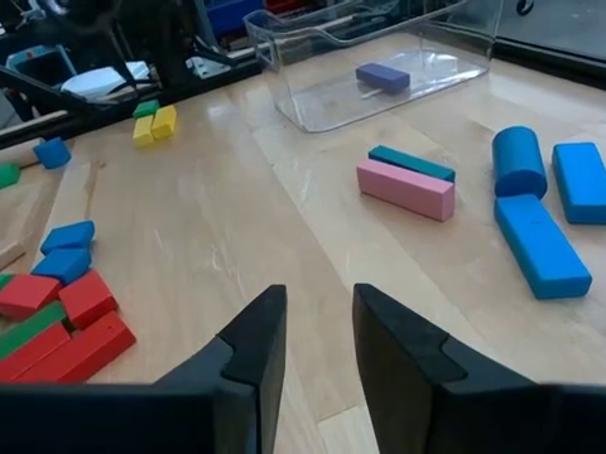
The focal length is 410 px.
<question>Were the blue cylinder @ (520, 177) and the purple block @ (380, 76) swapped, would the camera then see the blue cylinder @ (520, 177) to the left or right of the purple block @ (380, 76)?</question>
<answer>left</answer>
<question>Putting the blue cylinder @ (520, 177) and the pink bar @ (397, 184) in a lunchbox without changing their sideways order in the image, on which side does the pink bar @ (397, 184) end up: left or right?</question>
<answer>left</answer>
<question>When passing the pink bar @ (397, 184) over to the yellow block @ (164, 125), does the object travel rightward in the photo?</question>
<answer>no</answer>
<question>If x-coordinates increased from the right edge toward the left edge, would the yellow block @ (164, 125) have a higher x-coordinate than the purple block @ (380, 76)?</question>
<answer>yes</answer>
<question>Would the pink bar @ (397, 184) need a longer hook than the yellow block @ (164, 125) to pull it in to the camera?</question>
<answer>no</answer>
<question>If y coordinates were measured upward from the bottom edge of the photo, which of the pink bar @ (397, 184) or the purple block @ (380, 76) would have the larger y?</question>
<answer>the purple block</answer>
